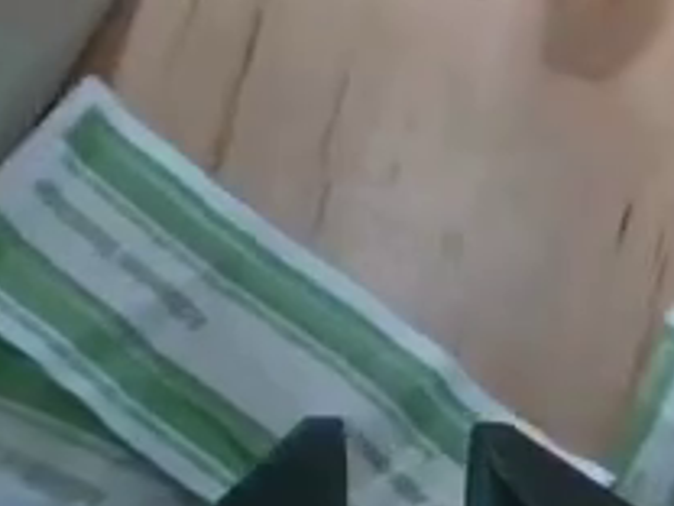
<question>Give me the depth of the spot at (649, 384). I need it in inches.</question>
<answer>Close to 5.4 inches.</answer>
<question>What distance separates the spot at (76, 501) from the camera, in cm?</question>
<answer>Depth: 12.8 centimeters.</answer>
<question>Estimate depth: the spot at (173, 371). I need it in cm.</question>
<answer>Approximately 13.3 centimeters.</answer>
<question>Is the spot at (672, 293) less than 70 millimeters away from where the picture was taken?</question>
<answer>no</answer>
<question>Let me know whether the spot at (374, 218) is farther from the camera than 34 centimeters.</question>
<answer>no</answer>
